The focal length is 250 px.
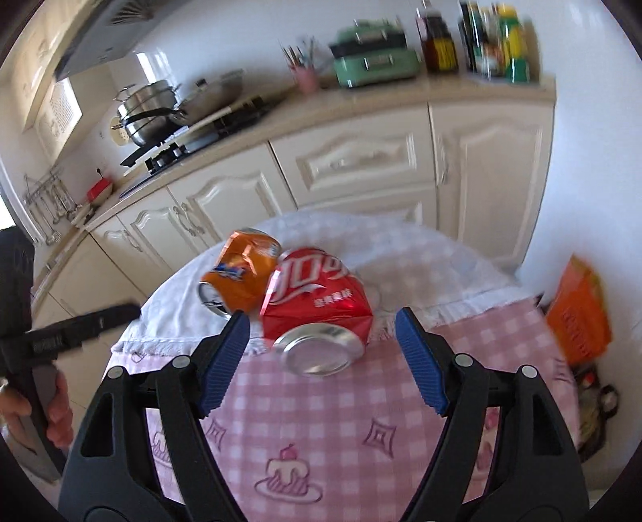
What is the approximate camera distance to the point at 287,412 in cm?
16.5

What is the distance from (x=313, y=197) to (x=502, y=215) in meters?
0.611

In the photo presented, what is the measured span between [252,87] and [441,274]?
111.7 centimetres

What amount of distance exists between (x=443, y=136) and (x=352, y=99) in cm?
23.6

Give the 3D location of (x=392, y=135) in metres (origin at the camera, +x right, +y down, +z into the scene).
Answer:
(0.166, -0.269, 0.532)

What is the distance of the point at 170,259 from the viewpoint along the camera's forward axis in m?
0.966

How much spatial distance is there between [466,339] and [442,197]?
0.570 m

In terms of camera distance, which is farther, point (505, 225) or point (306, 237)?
point (505, 225)

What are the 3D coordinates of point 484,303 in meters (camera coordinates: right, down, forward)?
(0.137, 0.047, 0.174)

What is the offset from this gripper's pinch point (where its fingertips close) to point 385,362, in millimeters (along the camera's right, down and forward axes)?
(48, 53, 45)

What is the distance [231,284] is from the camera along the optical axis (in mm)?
232

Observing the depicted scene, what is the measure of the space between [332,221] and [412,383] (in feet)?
0.728

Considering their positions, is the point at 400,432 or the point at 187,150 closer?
the point at 400,432

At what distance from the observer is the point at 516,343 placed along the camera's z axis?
140mm

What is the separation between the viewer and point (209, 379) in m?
0.065

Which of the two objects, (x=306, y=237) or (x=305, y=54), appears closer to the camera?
(x=306, y=237)

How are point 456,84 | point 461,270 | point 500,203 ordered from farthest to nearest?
point 500,203, point 456,84, point 461,270

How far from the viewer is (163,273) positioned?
3.467 feet

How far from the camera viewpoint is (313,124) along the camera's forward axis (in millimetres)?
532

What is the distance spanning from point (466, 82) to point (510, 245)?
0.600m

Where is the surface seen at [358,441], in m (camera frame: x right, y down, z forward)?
(0.025, 0.137, 0.135)

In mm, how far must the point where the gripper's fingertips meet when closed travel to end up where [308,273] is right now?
77

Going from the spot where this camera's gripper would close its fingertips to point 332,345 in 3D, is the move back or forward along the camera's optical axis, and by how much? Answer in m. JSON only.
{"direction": "forward", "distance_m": 0.026}

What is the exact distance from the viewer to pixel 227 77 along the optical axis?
659 mm

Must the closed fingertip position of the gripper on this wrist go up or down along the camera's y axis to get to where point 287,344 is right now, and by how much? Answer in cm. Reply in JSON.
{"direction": "down", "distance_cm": 2.9}

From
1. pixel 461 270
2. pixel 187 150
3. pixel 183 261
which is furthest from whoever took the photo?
pixel 183 261

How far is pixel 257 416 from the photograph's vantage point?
16.8 cm
